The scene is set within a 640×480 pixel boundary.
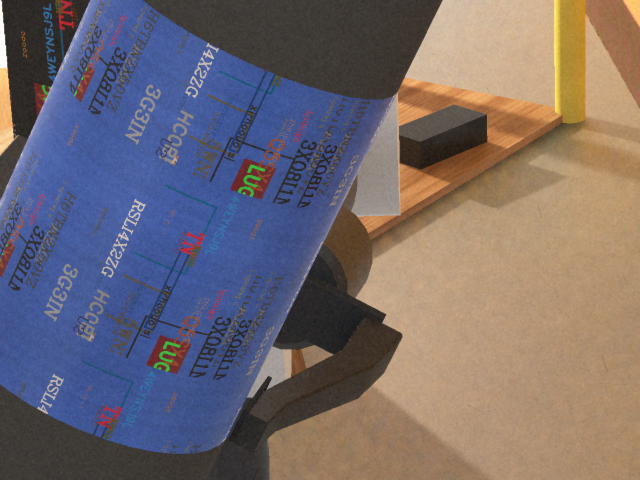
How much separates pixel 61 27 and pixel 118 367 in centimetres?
74.0

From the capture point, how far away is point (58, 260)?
73.0 cm

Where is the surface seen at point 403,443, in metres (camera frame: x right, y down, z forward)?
(0.041, 0.099, 1.309)

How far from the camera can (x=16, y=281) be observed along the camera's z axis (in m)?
0.739

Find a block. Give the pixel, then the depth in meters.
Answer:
[441, 136], 1.627 meters

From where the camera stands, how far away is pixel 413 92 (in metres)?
1.746

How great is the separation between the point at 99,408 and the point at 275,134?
0.302 feet

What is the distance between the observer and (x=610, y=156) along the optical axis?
1.645 metres

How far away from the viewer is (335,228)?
36.63 inches

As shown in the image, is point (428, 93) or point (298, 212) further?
point (428, 93)

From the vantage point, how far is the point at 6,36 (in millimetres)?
1482

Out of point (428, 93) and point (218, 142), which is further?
point (428, 93)

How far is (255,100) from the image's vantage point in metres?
0.708

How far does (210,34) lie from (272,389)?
0.149 meters

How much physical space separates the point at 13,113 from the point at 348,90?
804mm

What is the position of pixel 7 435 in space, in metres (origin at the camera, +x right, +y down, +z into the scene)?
(-0.087, 0.054, 0.744)

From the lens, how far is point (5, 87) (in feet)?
5.908

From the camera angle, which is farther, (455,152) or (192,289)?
(455,152)
